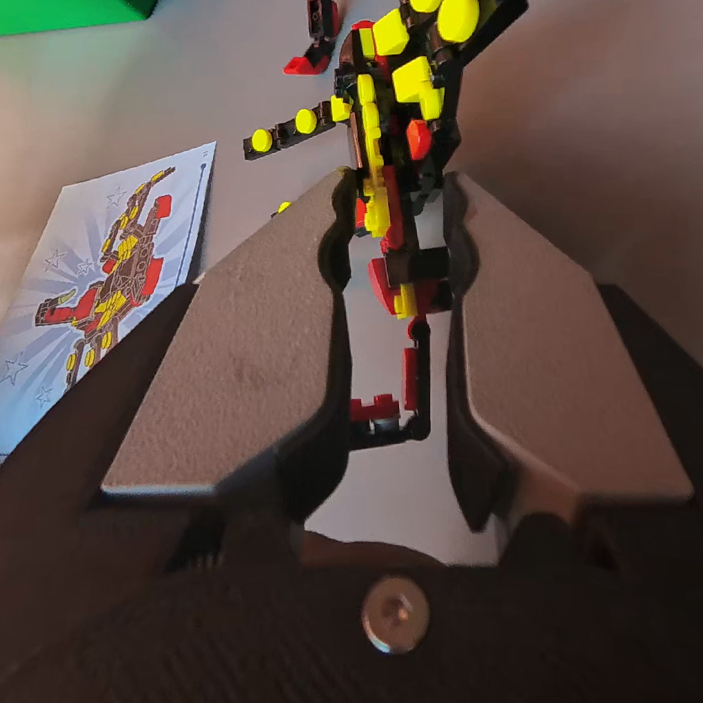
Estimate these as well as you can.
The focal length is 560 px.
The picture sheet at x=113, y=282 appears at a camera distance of 24.7 cm.
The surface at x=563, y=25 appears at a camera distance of 16.1 cm.
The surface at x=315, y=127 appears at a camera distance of 16.8 cm.
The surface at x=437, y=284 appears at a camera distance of 13.4 cm.
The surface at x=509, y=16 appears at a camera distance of 9.0 cm.
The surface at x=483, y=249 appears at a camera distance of 9.8 cm.
